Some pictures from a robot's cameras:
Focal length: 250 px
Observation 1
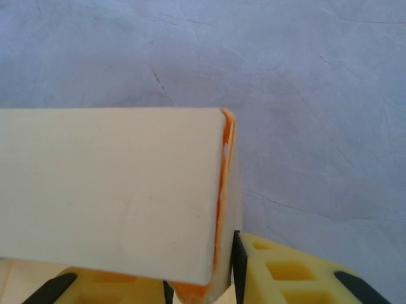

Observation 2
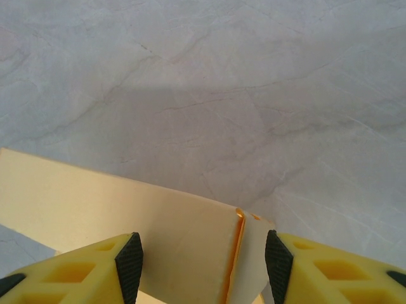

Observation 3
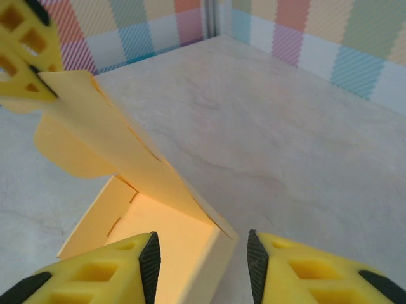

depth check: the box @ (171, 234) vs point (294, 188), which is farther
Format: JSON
{"result": "point (294, 188)"}
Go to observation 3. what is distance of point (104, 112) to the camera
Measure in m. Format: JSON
{"result_m": 0.118}
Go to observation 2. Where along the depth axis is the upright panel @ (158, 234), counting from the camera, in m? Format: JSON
{"result_m": 0.096}
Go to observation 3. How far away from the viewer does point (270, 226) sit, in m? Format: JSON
{"result_m": 0.303}
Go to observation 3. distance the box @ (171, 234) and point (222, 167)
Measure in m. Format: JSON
{"result_m": 0.149}
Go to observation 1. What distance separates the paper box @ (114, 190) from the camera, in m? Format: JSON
{"result_m": 0.063}
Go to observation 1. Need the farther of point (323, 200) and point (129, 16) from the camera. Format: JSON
{"result": "point (129, 16)"}
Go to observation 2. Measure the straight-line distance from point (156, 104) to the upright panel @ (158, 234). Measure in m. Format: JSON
{"result_m": 0.155}
